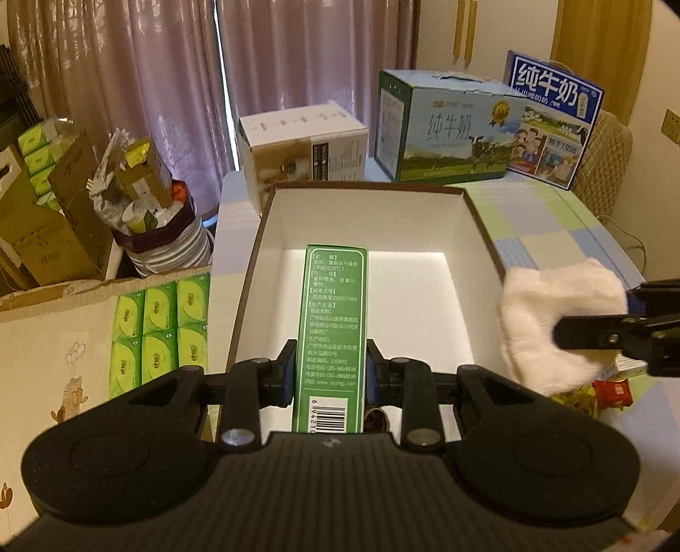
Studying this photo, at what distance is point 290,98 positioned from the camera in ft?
3.99

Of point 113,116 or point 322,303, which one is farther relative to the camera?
point 113,116

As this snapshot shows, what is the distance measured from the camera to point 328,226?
1.328ft

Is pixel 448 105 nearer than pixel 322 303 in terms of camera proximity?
No

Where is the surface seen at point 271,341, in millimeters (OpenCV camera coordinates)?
(-67, 80, 339)

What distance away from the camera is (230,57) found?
1.00 m

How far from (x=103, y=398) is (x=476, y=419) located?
734mm

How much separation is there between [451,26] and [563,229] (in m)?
0.82

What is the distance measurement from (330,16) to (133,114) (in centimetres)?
93.5

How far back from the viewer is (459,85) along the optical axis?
429mm

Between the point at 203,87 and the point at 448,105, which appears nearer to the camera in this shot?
the point at 448,105

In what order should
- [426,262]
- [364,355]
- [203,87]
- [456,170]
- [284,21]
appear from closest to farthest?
[364,355], [426,262], [456,170], [284,21], [203,87]

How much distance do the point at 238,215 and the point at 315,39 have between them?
3.410 feet

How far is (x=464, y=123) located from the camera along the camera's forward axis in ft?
1.53

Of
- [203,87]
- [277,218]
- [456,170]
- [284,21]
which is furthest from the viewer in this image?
[203,87]

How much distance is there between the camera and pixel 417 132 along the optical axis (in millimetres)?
459

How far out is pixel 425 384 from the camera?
8.0 centimetres

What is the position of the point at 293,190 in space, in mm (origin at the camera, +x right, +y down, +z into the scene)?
(-46, -93, 363)

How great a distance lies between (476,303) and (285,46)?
123.6 centimetres

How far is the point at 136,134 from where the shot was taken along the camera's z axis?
1.14 meters

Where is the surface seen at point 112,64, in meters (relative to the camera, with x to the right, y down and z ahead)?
(-0.913, -0.848, 0.860)

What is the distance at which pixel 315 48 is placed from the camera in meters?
1.09

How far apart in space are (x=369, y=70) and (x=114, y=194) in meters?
1.10
